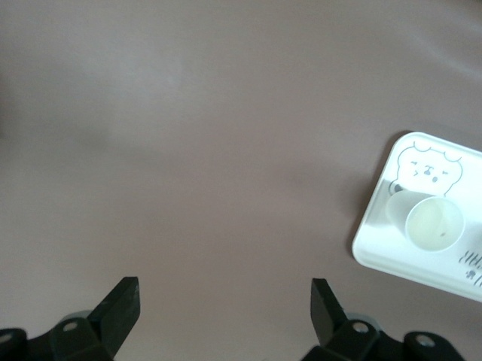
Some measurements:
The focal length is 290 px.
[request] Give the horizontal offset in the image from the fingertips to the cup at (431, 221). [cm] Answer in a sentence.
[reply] Taken left-right from the claw, the cup at (431, 221) is located 26.7 centimetres right.
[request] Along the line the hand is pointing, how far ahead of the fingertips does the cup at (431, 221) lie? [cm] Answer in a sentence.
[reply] The forward offset of the cup at (431, 221) from the gripper's fingertips along the approach axis is 23.3 centimetres.
